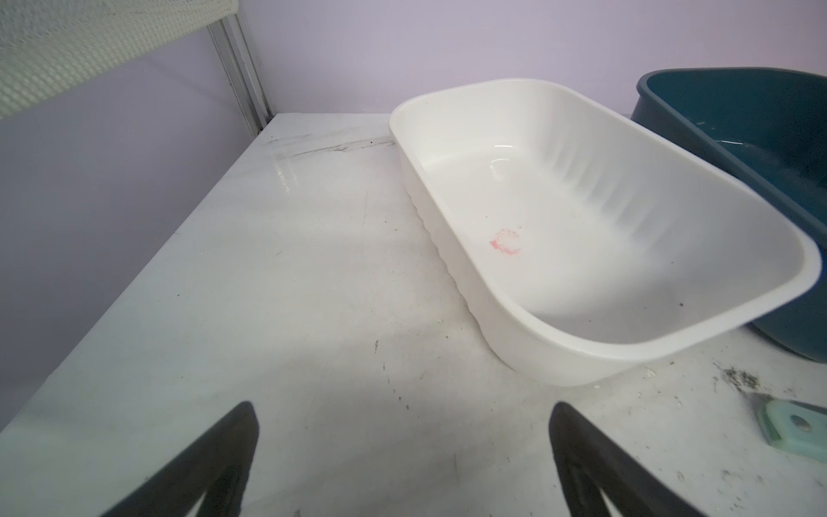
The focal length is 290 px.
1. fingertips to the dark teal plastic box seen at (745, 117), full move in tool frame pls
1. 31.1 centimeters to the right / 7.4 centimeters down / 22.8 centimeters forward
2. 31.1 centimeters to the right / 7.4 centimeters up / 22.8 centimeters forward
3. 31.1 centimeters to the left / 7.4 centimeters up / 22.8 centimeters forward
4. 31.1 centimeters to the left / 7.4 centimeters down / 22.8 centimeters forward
2
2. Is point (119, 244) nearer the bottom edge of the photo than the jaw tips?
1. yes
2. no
2
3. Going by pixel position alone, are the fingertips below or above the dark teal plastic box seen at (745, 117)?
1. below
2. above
1
